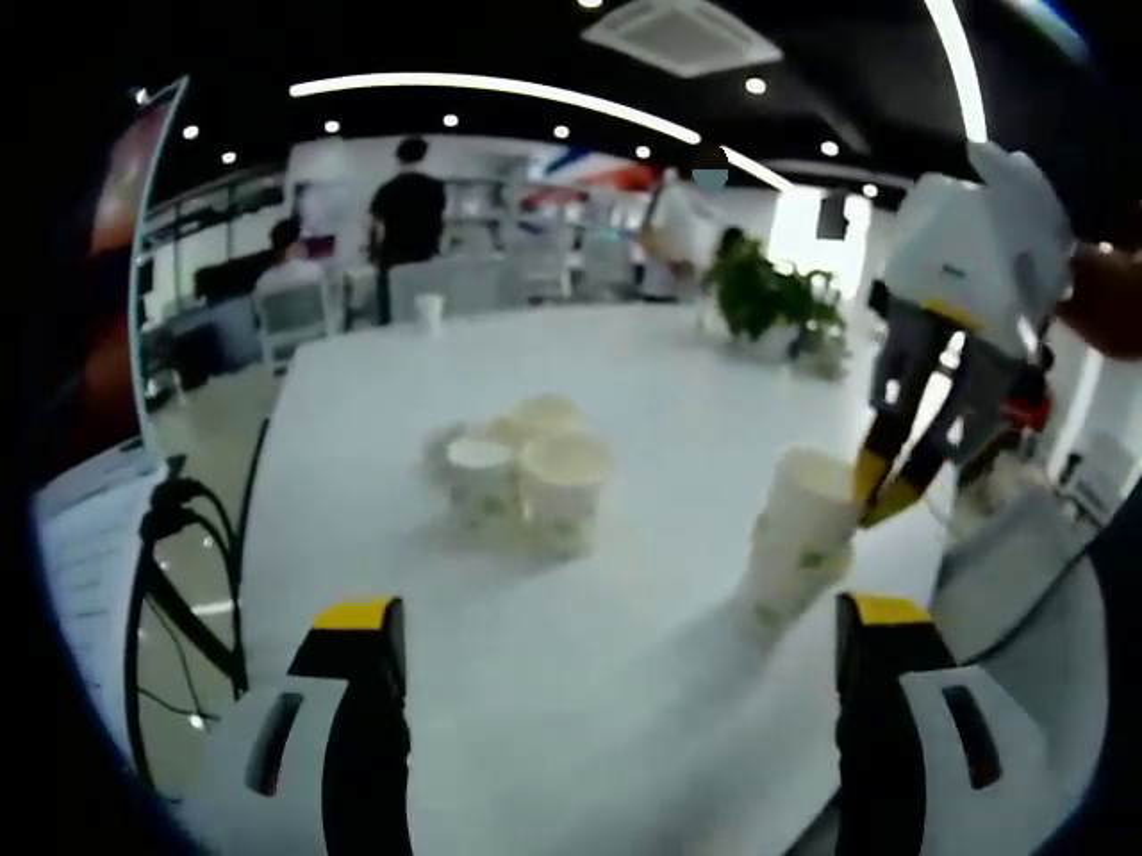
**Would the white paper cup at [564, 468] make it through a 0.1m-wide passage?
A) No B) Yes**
B)

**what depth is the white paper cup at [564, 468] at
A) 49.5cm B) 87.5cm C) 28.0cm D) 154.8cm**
C)

